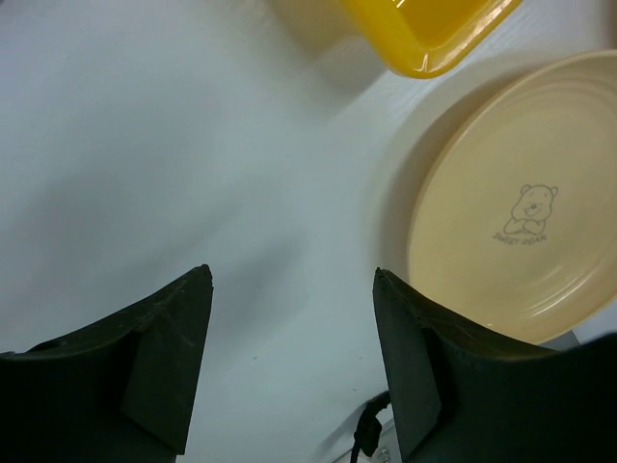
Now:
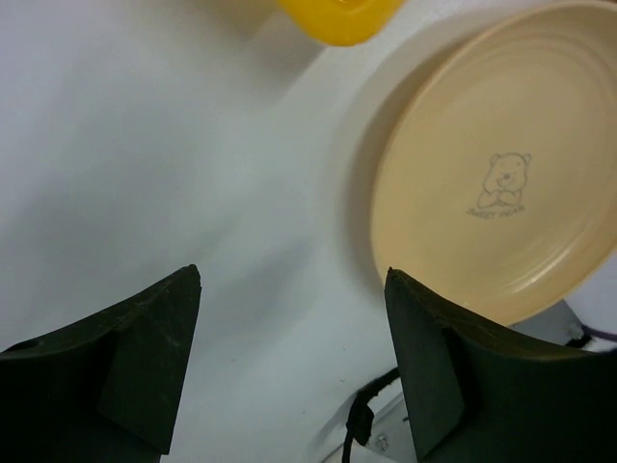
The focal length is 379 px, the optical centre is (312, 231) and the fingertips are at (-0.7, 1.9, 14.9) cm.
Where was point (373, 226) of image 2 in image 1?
[411, 240]
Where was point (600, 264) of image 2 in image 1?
[612, 299]
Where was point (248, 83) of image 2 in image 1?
[309, 98]
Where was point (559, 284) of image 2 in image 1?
[572, 314]
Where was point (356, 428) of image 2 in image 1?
[363, 439]
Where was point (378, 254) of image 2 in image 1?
[412, 269]
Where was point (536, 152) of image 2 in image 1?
[563, 186]
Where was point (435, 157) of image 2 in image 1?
[472, 181]
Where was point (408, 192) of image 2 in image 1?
[443, 211]
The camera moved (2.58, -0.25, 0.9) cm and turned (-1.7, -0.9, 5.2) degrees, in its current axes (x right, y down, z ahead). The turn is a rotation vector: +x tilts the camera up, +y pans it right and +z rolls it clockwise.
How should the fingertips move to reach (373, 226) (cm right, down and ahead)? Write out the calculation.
Same point in image 1: (411, 240)
Lens distortion: small
Corrected for the turn = (411, 240) rotated by (1.7, 0.9, -5.2) degrees = (417, 219)
Shift in x = 417 − 373 = 44 px
Pixels from centre = 417 − 312 = 105 px
Depth = (focal length × move right − pixels from centre × move ahead) / shift = (379 × 2.58 − 105 × 0.9) / 44 = (977.82 − 94.5) / 44 = 883.32 / 44 = 20.1 cm
Right of the camera = (x − centre x) × depth / focal length = (373 − 312) × 20.1 / 379 = 3.2 cm
Down from the camera = (y − centre y) × depth / focal length = (226 − 231) × 20.1 / 379 = -0.3 cm
Offset = (right, down, depth) − fingertips = (3.2, -0.3, 20.1) − (-0.7, 1.9, 14.9) = (3.9, -2.2, 5.2) cm
Between the fingers? no
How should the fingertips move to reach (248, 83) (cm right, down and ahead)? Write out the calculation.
Same point in image 1: (309, 98)
Lens distortion: small
Corrected for the turn = (309, 98) rotated by (1.7, 0.9, -5.2) degrees = (302, 86)
Shift in x = 302 − 248 = 54 px
Pixels from centre = 302 − 312 = -10 px
Depth = (focal length × move right − pixels from centre × move ahead) / shift = (379 × 2.58 − (-10) × 0.9) / 54 = (977.82 − (-9)) / 54 = 986.82 / 54 = 18.3 cm
Right of the camera = (x − centre x) × depth / focal length = (248 − 312) × 18.3 / 379 = -3.1 cm
Down from the camera = (y − centre y) × depth / focal length = (83 − 231) × 18.3 / 379 = -7.1 cm
Offset = (right, down, depth) − fingertips = (-3.1, -7.1, 18.3) − (-0.7, 1.9, 14.9) = (-2.4, -9.0, 3.4) cm
Between the fingers? no
